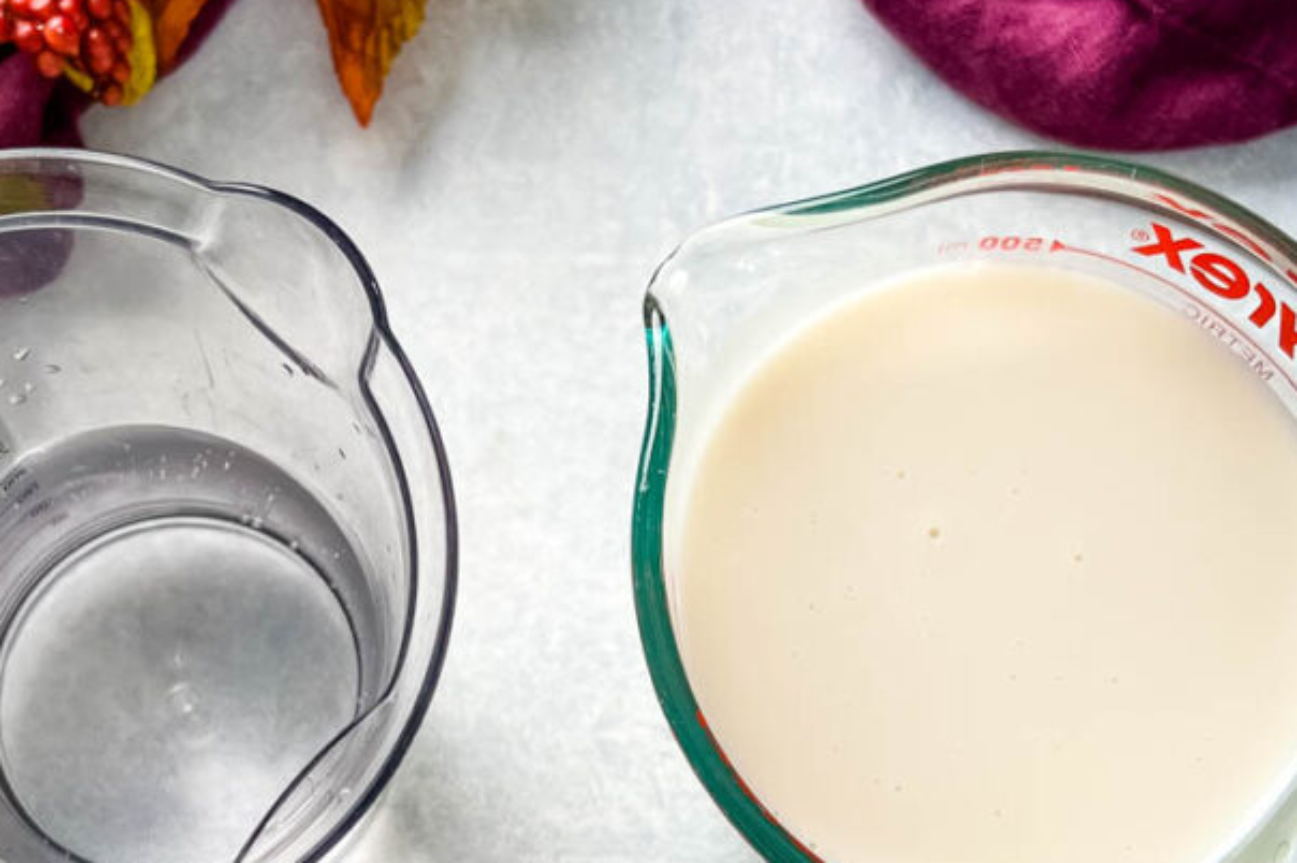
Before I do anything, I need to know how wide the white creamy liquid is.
That'd be about 108mm.
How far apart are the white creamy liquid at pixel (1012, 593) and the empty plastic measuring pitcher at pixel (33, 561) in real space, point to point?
About 179mm apart.
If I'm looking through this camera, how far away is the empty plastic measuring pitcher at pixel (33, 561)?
I'd estimate 528mm.
